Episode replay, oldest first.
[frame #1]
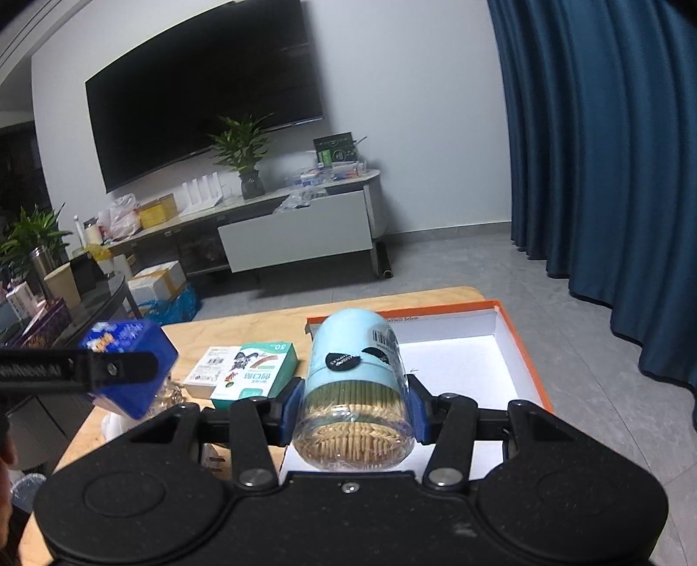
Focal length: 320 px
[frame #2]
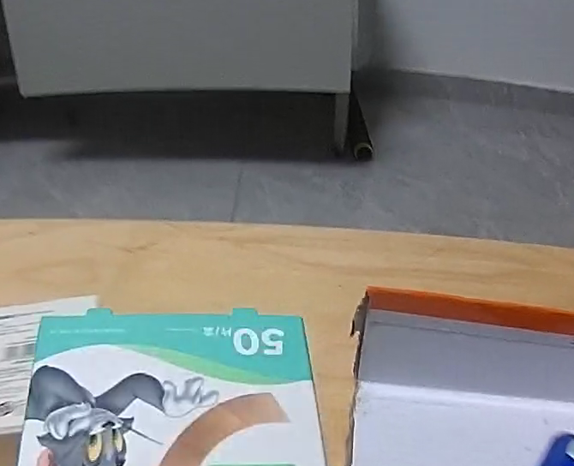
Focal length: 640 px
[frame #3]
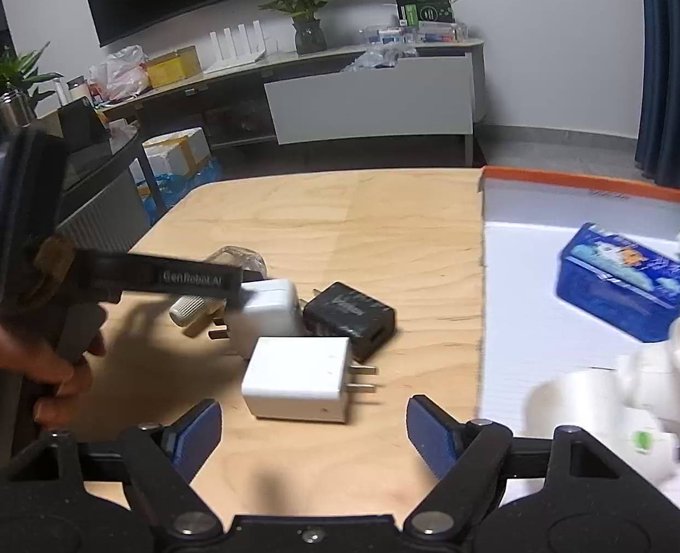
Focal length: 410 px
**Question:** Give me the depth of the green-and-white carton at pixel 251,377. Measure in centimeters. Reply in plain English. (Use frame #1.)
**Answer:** I'd estimate 32.4 cm.

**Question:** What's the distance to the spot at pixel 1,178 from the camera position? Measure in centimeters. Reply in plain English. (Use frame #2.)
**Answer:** About 118.1 cm from the camera.

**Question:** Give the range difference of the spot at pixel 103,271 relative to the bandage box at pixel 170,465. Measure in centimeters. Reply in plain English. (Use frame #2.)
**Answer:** The spot at pixel 103,271 is 21.2 cm farther back.

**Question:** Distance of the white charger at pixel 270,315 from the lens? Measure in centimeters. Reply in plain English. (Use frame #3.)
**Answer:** Its depth is about 21.3 cm.

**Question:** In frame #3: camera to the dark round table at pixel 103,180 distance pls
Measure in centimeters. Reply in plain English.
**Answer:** Around 50.7 cm.

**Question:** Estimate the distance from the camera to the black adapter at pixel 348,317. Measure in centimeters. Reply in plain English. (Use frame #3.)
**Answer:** 22.1 cm from the camera.

